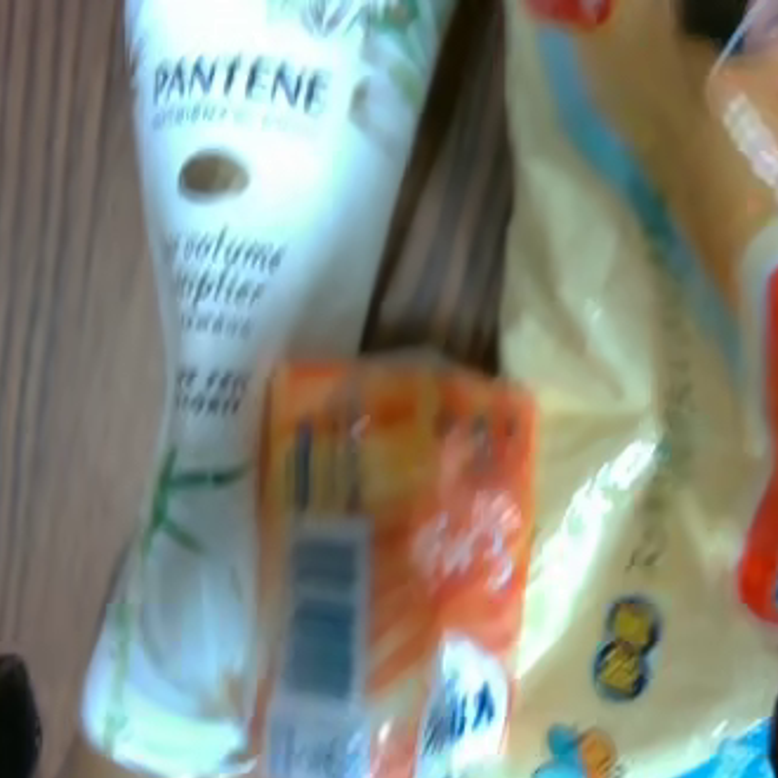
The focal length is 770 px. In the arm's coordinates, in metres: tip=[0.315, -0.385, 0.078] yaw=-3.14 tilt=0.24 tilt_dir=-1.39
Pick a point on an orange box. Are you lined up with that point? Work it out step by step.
Orange box: pixel (444, 566)
Spot straight below the gripper: (409, 600)
Error right in the picture ≈ 0.005 m
Error up in the picture ≈ 0.002 m
Picture right, in the arm's axes = (cos(yaw), sin(yaw)) = (cos(-3.14), sin(-3.14)) = (-1.000, -0.002)
Picture up, in the arm's axes = (-sin(yaw), cos(yaw)) = (0.002, -1.000)
Move = error right * picture right + error up * picture up = 0.005 * (-1.000, -0.002) + 0.002 * (0.002, -1.000) = (-0.005, -0.002) m
New position = tip + move = (0.315, -0.385) + (-0.005, -0.002) = (0.310, -0.387) m
Length of the move = sqrt((-0.005)^2 + (-0.002)^2) = 0.005 m
Lined up (within 0.02 m)? 0.005 < 0.02, so yes
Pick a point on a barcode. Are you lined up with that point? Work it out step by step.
Barcode: pixel (326, 578)
Spot straight below the gripper: (409, 600)
Error right in the picture ≈ -0.014 m
Error up in the picture ≈ 0.004 m
Picture right, in the arm's axes = (cos(yaw), sin(yaw)) = (cos(-3.14), sin(-3.14)) = (-1.000, -0.002)
Picture up, in the arm's axes = (-sin(yaw), cos(yaw)) = (0.002, -1.000)
Move = error right * picture right + error up * picture up = -0.014 * (-1.000, -0.002) + 0.004 * (0.002, -1.000) = (0.014, -0.004) m
New position = tip + move = (0.315, -0.385) + (0.014, -0.004) = (0.329, -0.389) m
Length of the move = sqrt(0.014^2 + (-0.004)^2) = 0.015 m
Lined up (within 0.02 m)? 0.015 < 0.02, so yes
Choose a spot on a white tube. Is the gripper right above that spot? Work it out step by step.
White tube: pixel (232, 284)
Spot straight below the gripper: (409, 600)
Error right in the picture ≈ -0.030 m
Error up in the picture ≈ 0.050 m
Picture right, in the arm's axes = (cos(yaw), sin(yaw)) = (cos(-3.14), sin(-3.14)) = (-1.000, -0.002)
Picture up, in the arm's axes = (-sin(yaw), cos(yaw)) = (0.002, -1.000)
Move = error right * picture right + error up * picture up = -0.030 * (-1.000, -0.002) + 0.050 * (0.002, -1.000) = (0.030, -0.050) m
New position = tip + move = (0.315, -0.385) + (0.030, -0.050) = (0.345, -0.435) m
Length of the move = sqrt(0.030^2 + (-0.050)^2) = 0.058 m
Lined up (within 0.02 m)? 0.058 >= 0.02, so no
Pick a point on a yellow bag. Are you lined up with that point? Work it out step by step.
Yellow bag: pixel (691, 475)
Spot straight below the gripper: (409, 600)
Error right in the picture ≈ 0.054 m
Error up in the picture ≈ 0.013 m
Picture right, in the arm's axes = (cos(yaw), sin(yaw)) = (cos(-3.14), sin(-3.14)) = (-1.000, -0.002)
Picture up, in the arm's axes = (-sin(yaw), cos(yaw)) = (0.002, -1.000)
Move = error right * picture right + error up * picture up = 0.054 * (-1.000, -0.002) + 0.013 * (0.002, -1.000) = (-0.054, -0.013) m
New position = tip + move = (0.315, -0.385) + (-0.054, -0.013) = (0.261, -0.398) m
Length of the move = sqrt((-0.054)^2 + (-0.013)^2) = 0.056 m
Lined up (within 0.02 m)? 0.056 >= 0.02, so no
